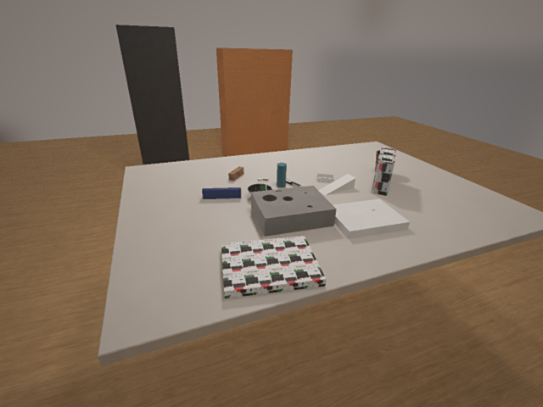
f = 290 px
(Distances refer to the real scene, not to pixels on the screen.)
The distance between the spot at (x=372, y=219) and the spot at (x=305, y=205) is 20.2 centimetres.
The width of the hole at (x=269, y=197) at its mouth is 4.5 centimetres.
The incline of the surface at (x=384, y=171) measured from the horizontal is 90 deg.
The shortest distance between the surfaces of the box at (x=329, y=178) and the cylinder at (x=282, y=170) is 13.5 centimetres.
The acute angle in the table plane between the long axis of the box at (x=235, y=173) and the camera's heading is 23 deg.
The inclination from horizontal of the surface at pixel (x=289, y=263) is 0 deg.
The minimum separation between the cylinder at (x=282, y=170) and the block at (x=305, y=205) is 12.5 centimetres.
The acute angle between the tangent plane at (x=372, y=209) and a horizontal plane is 0 deg.
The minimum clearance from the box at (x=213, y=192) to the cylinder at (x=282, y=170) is 15.3 centimetres.
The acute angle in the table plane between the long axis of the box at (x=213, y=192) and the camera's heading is 83 deg.
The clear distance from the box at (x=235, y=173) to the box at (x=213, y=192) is 12.9 centimetres.
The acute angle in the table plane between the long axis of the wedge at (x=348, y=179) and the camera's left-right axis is 28 deg.
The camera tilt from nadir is 62 deg.
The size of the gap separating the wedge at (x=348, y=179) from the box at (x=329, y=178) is 3.3 centimetres.
